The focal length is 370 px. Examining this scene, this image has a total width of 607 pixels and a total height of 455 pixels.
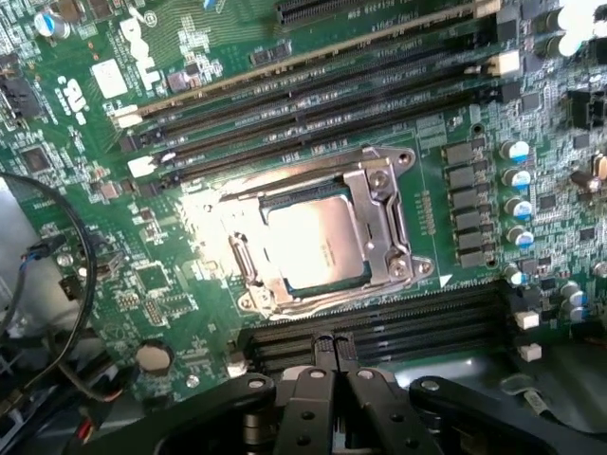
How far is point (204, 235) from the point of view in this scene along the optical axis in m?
0.19

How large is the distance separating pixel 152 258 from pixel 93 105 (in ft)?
0.26

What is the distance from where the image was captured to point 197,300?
20.6 cm

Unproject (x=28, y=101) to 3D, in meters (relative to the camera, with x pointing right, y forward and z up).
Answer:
(-0.122, 0.164, 0.058)

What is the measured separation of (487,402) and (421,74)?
4.81 inches

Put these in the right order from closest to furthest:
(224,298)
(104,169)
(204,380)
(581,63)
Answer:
(581,63) < (104,169) < (224,298) < (204,380)

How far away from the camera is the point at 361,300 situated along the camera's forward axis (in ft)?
0.65

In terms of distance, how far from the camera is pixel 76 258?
0.662ft

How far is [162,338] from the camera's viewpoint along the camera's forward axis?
0.22 m

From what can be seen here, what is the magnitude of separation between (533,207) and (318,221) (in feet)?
0.33

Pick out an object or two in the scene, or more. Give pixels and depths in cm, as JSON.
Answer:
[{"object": "cpu", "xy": [317, 241], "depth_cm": 17.8}]

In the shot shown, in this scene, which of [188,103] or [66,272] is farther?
[66,272]

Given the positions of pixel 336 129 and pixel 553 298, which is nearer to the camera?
pixel 336 129

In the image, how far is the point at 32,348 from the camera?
243 millimetres

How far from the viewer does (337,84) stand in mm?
155

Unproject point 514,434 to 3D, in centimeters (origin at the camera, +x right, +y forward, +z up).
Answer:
(4.4, 7.7, -4.2)

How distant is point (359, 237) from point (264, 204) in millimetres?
47

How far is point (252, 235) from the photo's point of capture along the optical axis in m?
0.18
